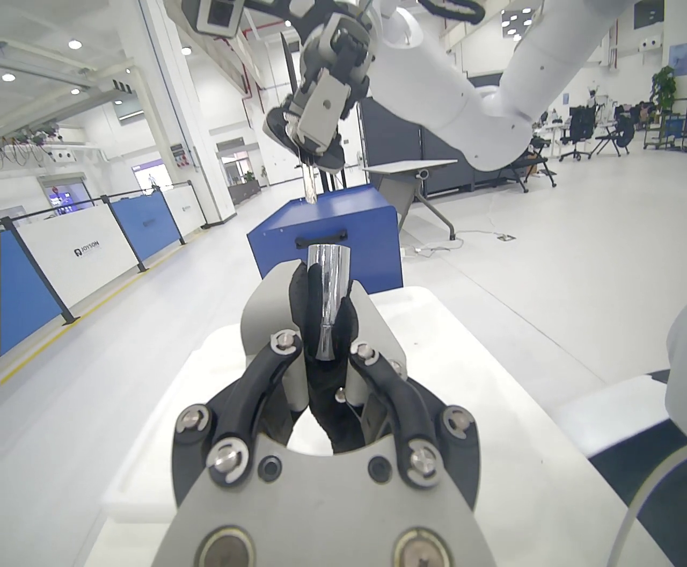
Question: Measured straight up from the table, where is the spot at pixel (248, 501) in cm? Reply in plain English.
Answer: Measured up from the table, the spot at pixel (248, 501) is at 26.5 centimeters.

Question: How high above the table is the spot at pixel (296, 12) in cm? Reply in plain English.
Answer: The spot at pixel (296, 12) is 45.0 centimeters above the table.

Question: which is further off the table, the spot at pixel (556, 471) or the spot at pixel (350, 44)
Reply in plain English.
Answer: Of the spot at pixel (556, 471) and the spot at pixel (350, 44), the spot at pixel (350, 44) is higher.

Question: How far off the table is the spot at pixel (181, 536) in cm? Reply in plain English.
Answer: The spot at pixel (181, 536) is 26.6 centimeters above the table.

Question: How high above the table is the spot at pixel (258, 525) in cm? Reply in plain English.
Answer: Relative to the table, the height of the spot at pixel (258, 525) is 26.4 centimeters.

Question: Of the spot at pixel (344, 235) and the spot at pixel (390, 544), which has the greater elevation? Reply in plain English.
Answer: The one that's higher is the spot at pixel (390, 544).

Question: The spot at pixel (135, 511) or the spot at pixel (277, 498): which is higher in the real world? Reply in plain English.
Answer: Of the spot at pixel (135, 511) and the spot at pixel (277, 498), the spot at pixel (277, 498) is higher.

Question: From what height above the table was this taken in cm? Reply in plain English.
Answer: The camera is 32.6 centimeters above the table.

